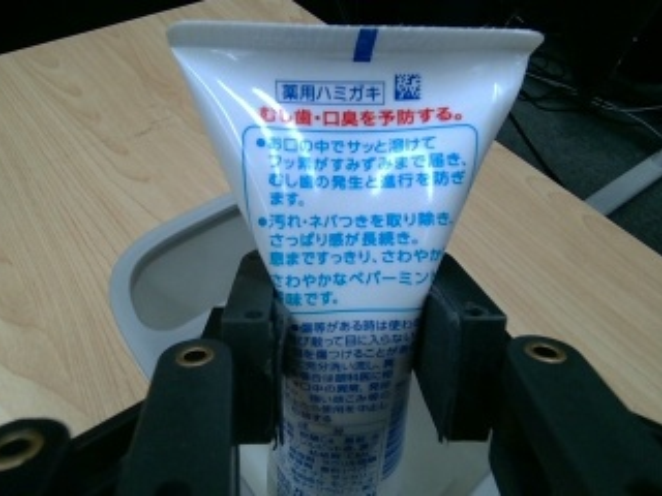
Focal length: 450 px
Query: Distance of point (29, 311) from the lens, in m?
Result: 0.236
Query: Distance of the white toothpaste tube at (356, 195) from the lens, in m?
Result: 0.077
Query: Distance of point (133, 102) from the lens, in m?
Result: 0.352
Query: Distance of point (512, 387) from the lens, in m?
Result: 0.068
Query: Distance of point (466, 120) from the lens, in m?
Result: 0.077
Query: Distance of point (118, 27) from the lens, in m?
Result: 0.413
